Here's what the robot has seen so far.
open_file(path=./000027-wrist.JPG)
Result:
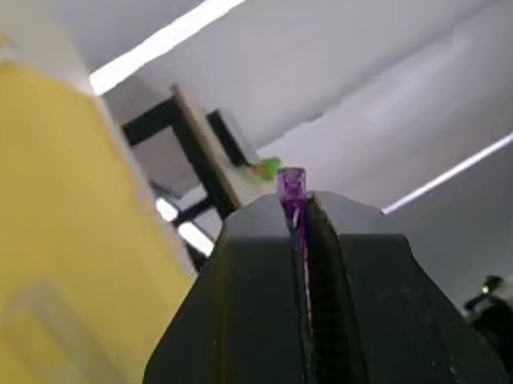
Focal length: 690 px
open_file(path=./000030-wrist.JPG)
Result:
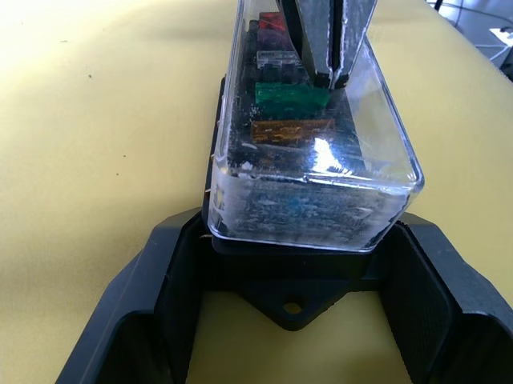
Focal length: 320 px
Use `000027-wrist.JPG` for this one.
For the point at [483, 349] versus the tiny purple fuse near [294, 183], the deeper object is the tiny purple fuse near [294, 183].
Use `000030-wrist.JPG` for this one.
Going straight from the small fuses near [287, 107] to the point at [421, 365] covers 64 millimetres.
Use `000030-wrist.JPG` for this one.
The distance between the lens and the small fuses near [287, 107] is 75 millimetres.
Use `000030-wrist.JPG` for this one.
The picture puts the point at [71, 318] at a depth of 84 millimetres.
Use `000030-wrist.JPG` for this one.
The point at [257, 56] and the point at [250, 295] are 65 millimetres apart.
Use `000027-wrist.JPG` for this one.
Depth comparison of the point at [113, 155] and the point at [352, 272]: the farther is the point at [113, 155].
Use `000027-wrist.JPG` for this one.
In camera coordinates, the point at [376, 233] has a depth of 79 millimetres.
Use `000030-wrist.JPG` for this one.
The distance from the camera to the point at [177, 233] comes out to 72 millimetres.
